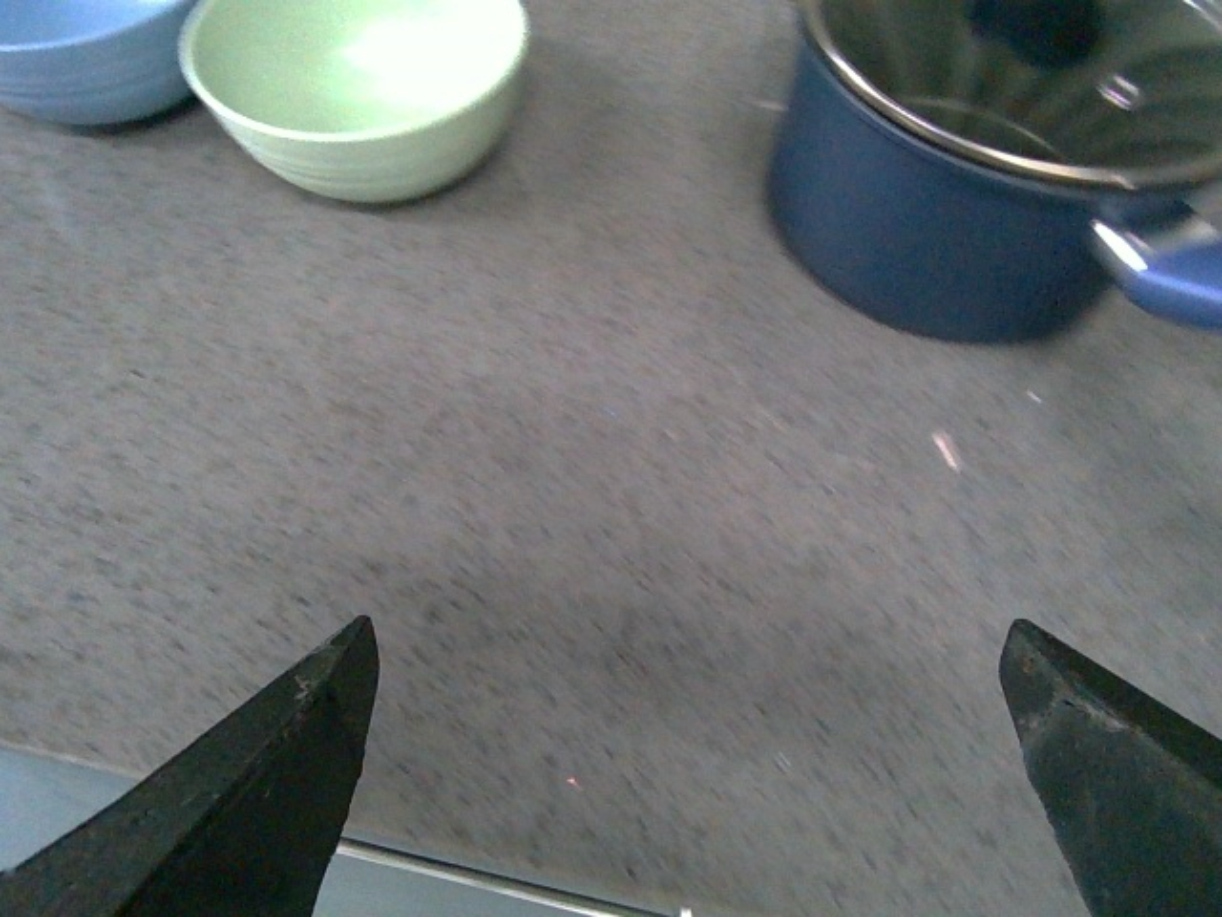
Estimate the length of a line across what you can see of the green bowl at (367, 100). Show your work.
Actual span ≈ 11.7 cm
Edge pixels: (203, 101), (516, 101)
Span in the image = 516 - 203 = 313 px
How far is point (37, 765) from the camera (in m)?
0.217
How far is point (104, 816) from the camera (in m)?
0.066
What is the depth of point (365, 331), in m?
0.298
